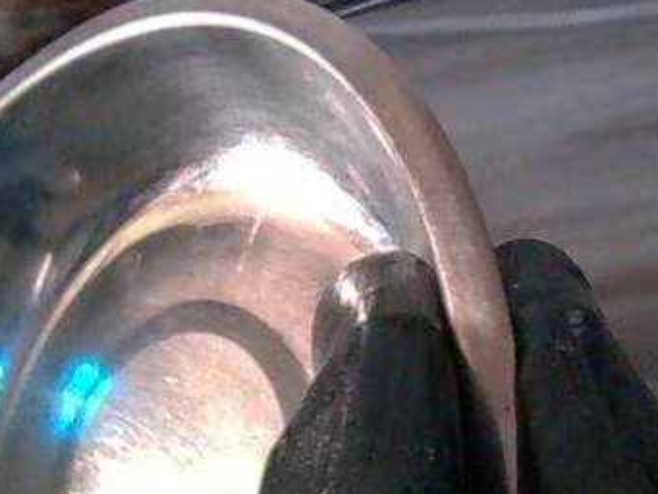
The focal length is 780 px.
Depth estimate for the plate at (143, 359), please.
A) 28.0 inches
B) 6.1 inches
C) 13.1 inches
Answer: B
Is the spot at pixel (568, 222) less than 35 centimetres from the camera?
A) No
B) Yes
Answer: B
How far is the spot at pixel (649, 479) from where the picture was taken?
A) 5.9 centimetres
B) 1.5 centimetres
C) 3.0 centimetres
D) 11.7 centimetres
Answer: A
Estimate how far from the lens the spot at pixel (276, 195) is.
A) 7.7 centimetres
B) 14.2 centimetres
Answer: B
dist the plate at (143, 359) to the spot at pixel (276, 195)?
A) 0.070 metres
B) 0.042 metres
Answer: B
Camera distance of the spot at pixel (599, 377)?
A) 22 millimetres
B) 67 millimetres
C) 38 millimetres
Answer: B
